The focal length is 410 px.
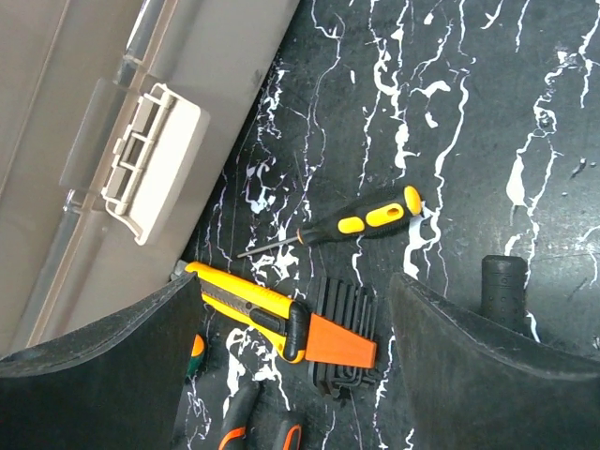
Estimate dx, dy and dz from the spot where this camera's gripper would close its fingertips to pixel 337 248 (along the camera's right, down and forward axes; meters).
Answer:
(0.028, -0.004, 0.129)

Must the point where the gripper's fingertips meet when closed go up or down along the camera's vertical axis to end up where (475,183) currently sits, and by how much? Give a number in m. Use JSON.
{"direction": "up", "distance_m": 0.044}

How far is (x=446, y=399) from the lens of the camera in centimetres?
9.0

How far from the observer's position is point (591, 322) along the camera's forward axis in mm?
195

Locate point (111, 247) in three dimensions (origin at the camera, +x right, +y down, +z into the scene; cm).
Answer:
(-13.5, 1.6, 28.9)

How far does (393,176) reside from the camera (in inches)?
10.32

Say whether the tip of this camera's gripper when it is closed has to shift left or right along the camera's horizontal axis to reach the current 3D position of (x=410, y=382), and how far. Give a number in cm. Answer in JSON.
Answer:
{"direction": "right", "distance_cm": 3.5}

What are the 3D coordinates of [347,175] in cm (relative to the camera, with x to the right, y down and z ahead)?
(3.3, -3.4, 28.1)

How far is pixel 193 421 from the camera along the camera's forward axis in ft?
1.10

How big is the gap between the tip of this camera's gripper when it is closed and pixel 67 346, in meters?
0.08

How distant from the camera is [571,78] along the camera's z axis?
0.696 ft

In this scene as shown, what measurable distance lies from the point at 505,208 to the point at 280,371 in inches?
7.28

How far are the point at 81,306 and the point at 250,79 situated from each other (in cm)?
21.2

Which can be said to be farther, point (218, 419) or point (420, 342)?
point (218, 419)

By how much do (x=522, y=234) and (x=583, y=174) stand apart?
4.1cm

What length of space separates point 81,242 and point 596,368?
0.28 metres

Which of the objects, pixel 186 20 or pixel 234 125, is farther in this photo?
pixel 234 125

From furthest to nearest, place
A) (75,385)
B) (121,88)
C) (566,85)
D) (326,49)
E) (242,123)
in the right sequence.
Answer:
(242,123) → (326,49) → (121,88) → (566,85) → (75,385)

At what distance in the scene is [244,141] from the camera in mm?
341

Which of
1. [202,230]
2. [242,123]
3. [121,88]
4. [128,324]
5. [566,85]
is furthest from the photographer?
[202,230]

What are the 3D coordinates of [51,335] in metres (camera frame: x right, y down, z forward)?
(-0.178, 0.079, 0.286)

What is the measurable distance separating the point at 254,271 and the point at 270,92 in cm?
14.5

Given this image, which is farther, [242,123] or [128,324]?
[242,123]

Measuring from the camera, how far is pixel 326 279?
0.27 m

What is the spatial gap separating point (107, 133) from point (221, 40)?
99mm

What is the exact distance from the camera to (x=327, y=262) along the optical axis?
0.28 metres

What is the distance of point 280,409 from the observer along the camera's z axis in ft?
0.95
